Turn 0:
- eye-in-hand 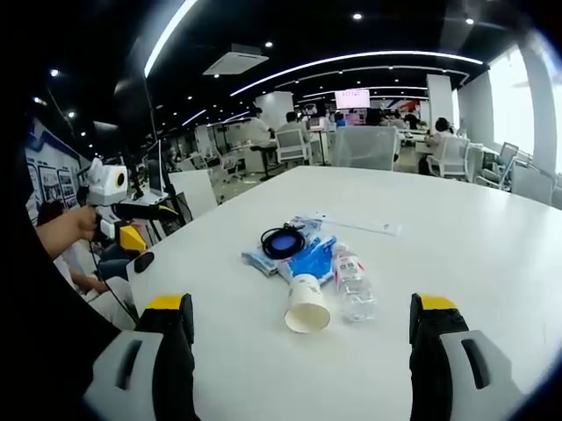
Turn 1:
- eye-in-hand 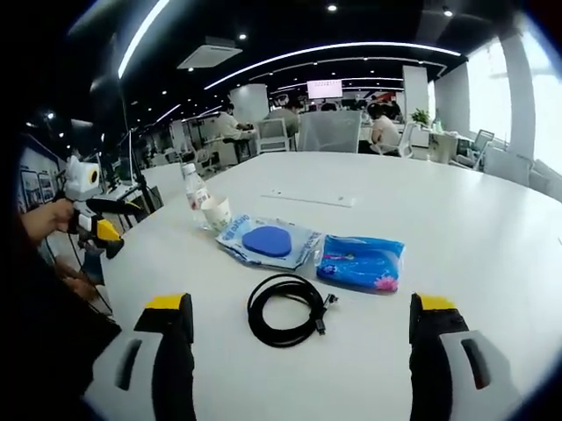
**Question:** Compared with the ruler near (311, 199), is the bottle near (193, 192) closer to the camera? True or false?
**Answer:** True.

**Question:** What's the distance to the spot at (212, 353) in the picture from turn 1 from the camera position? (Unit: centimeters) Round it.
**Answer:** 19 centimetres.

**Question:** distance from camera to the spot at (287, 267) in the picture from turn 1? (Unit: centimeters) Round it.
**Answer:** 32 centimetres.

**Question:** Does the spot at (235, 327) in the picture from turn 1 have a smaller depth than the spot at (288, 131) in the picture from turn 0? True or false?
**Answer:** True.

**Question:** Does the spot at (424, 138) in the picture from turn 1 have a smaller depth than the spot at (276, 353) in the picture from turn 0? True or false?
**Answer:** False.

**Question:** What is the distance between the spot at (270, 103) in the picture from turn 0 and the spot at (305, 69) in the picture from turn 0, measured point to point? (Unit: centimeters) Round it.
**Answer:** 147 centimetres.

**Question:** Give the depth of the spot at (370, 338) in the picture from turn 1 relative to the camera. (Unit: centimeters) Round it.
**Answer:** 20 centimetres.

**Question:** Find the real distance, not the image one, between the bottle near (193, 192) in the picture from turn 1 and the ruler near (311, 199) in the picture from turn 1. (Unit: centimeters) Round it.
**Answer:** 33 centimetres.

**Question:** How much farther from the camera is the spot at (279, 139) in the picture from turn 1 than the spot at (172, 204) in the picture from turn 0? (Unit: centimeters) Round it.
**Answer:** 208 centimetres.

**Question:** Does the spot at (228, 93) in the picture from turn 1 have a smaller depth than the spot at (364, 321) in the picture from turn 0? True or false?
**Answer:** False.

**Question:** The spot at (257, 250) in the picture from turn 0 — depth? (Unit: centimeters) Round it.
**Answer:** 49 centimetres.

